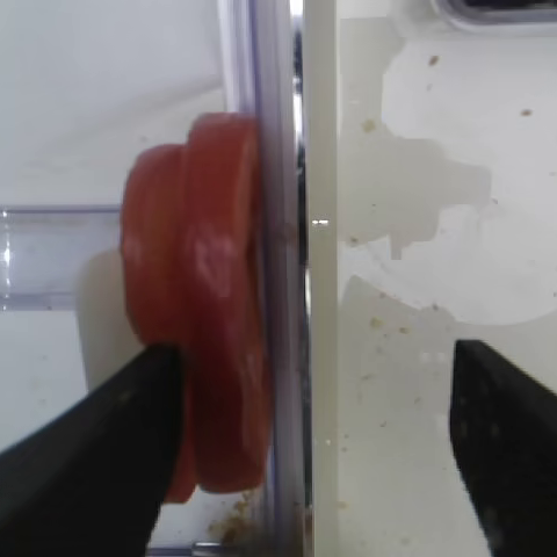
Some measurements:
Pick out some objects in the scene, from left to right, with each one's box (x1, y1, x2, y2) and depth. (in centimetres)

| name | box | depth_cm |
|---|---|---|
| red tomato slice | [121, 145, 196, 502] | 11.7 |
| red tomato slice | [181, 114, 272, 493] | 11.6 |

